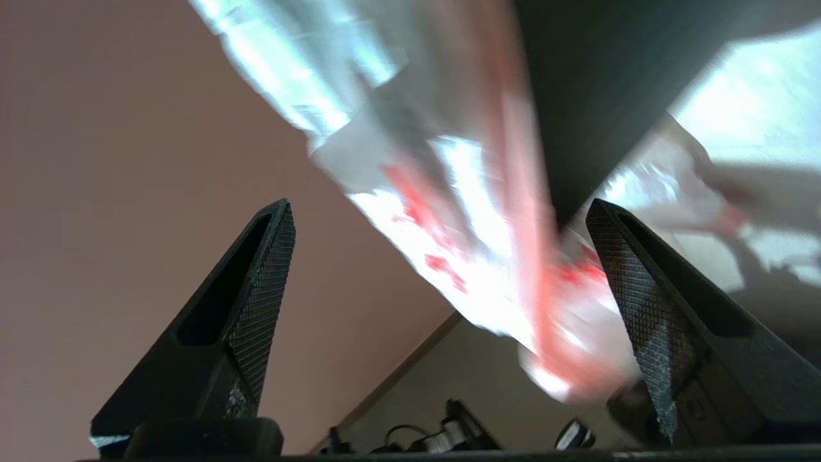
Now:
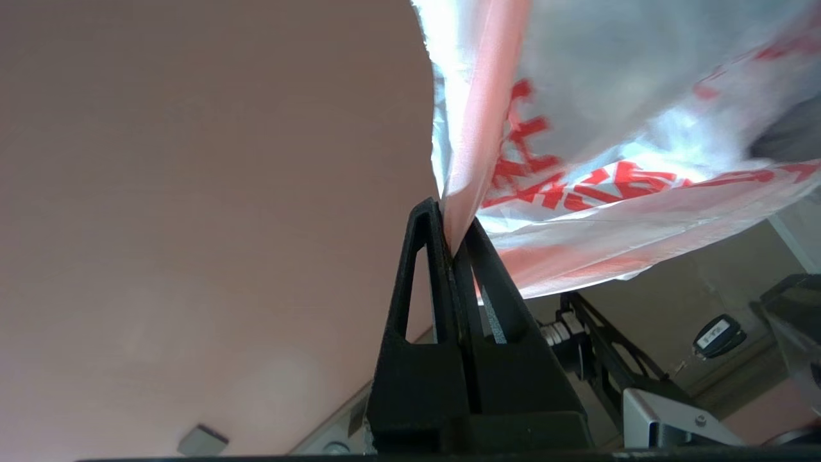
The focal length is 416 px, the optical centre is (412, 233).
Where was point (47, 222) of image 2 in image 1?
out of view
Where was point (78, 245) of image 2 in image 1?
out of view
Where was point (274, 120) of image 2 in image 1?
[162, 229]
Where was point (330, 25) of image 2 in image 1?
[228, 146]
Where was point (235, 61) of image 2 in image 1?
[127, 172]
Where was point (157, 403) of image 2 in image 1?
out of view
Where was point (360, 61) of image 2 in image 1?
[256, 179]
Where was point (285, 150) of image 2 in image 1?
[170, 259]
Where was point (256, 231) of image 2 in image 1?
[127, 343]
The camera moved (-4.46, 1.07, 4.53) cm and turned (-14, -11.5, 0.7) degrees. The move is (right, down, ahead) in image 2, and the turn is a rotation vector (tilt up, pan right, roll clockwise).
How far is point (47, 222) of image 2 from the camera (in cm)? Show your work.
Same point in image 1: out of view, so can't triangulate
Estimated depth ~ 74.6 cm
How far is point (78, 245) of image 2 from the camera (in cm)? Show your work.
Same point in image 1: out of view, so can't triangulate
Estimated depth ~ 76.8 cm
